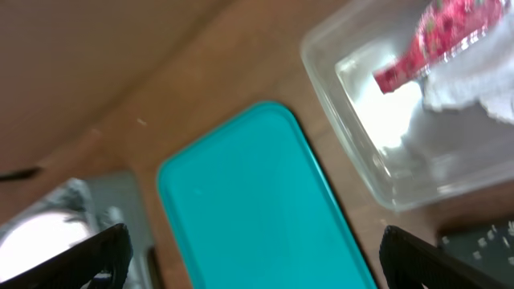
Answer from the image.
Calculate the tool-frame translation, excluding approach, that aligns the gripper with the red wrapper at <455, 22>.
Move the gripper 19.5 centimeters to the right and 7.4 centimeters up.
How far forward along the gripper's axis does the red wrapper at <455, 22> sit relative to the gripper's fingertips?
That'd be 20.8 centimeters.
